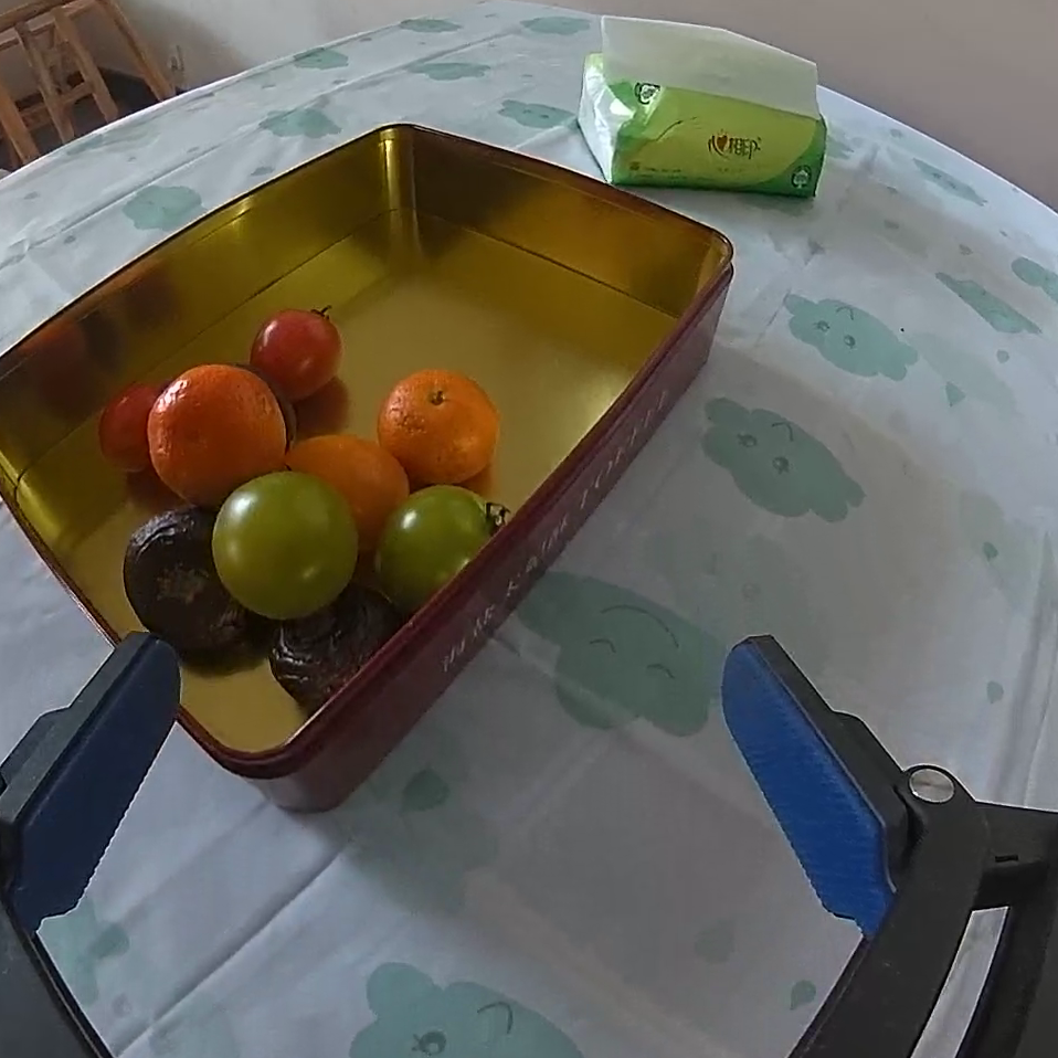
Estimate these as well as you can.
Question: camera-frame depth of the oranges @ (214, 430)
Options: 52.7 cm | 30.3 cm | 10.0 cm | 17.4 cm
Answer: 17.4 cm

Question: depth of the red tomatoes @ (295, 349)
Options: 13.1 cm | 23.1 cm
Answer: 23.1 cm

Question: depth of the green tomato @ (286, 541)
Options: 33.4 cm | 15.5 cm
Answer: 15.5 cm

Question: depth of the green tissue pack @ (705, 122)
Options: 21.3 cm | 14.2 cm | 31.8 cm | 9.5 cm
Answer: 31.8 cm

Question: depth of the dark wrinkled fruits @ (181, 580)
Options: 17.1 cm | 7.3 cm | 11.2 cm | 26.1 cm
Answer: 17.1 cm

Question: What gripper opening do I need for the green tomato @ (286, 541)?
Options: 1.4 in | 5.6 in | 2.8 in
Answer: 1.4 in

